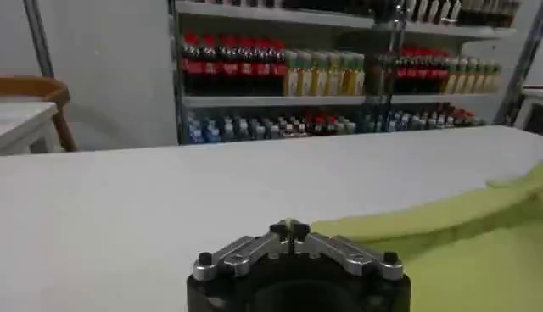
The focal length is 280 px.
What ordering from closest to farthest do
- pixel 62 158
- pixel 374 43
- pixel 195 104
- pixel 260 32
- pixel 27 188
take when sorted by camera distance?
pixel 27 188, pixel 62 158, pixel 195 104, pixel 374 43, pixel 260 32

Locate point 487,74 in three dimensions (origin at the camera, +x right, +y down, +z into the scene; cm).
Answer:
(128.3, -51.0, 165.6)

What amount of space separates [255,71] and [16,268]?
109.8 cm

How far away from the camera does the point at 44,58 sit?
4.653ft

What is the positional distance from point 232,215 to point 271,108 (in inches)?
49.05

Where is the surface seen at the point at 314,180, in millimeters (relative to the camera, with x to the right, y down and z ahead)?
(62, 30, 413)

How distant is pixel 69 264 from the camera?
24.4 cm

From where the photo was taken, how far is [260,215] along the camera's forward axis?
326 millimetres

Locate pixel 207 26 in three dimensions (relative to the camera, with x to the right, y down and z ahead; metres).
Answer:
(-0.323, -0.661, 1.385)

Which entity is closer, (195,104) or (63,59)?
(195,104)

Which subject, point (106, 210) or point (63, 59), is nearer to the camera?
point (106, 210)

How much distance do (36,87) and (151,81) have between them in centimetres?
52.7

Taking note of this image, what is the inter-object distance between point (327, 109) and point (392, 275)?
59.85 inches

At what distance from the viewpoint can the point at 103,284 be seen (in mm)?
227

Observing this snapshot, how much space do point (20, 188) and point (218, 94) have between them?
91.1cm

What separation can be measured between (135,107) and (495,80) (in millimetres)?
2171

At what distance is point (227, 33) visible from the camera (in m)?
1.424

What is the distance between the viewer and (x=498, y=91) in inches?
67.73

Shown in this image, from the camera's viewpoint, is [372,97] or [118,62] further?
[118,62]

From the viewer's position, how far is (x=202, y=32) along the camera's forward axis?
54.48 inches

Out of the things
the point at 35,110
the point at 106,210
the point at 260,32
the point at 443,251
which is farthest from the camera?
the point at 260,32

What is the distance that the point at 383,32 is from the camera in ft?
4.188

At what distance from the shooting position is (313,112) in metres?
1.540
